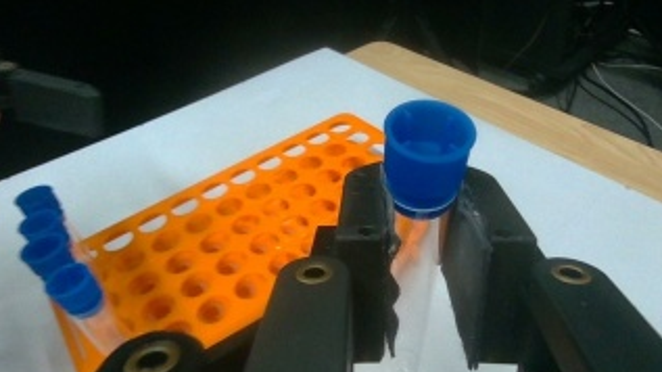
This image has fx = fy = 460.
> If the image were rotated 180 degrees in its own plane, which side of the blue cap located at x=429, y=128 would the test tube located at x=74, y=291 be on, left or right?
right
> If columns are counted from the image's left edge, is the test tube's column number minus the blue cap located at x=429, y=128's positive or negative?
negative
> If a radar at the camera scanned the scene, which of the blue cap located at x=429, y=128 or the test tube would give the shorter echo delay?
the blue cap
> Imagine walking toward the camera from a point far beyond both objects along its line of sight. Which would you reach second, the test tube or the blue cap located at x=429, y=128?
the blue cap
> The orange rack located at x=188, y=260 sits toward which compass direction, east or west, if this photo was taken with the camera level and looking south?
east
